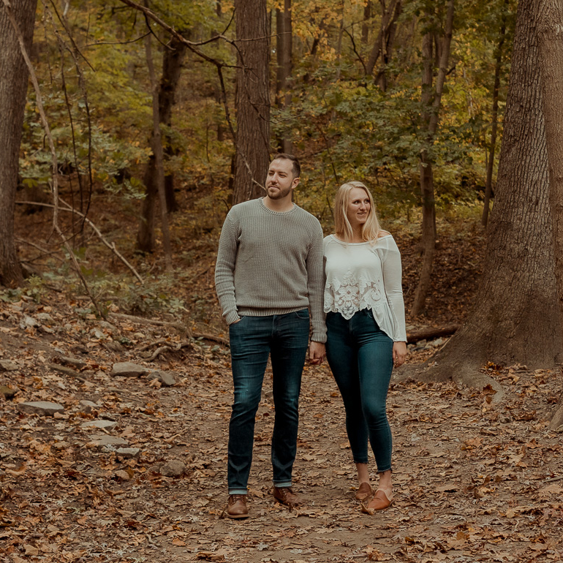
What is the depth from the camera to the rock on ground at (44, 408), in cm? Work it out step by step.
Opposite edges: (19, 407), (63, 408)
True span across the line of sight ≈ 37.7 cm
Span in pixels = √((63 − 19)² + (408 − 407)²) = 44 px
Focal length ≈ 770 px
Depth = focal length × true span ÷ span in pixels = 770 × 37.7 ÷ 44 = 659.8 cm
